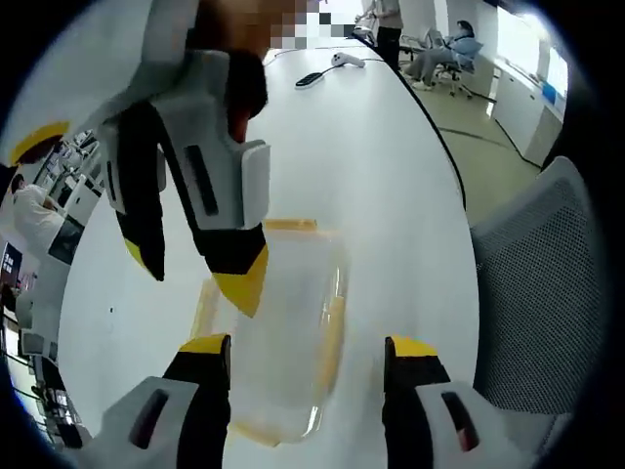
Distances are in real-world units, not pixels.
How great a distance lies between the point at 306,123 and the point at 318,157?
11.9 cm

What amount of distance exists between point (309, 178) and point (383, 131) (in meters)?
0.172

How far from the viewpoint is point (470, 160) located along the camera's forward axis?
1.205 metres

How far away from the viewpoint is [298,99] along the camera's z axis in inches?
17.05

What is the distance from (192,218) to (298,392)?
19.1cm

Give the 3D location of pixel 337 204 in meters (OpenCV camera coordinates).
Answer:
(0.035, -0.047, 0.260)

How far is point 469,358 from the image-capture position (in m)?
0.146

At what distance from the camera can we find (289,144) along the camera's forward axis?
339 millimetres

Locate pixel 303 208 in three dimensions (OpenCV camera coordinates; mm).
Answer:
(-9, -43, 267)

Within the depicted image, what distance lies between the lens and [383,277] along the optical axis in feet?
0.684

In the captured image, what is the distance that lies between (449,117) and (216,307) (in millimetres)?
2477

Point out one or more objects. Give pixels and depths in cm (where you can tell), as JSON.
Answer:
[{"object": "yellow side latch", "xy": [331, 327], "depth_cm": 19.5}, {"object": "white table", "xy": [392, 195], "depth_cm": 25.2}, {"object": "clear container", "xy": [278, 332]}]

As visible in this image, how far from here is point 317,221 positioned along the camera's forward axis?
0.254 meters

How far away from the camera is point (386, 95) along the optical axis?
1.271 feet

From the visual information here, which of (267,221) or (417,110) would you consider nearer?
(267,221)

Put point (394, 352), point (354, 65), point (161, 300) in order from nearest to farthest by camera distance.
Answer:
point (394, 352) → point (161, 300) → point (354, 65)

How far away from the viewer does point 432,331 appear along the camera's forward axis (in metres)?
0.172

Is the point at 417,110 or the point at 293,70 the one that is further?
the point at 293,70
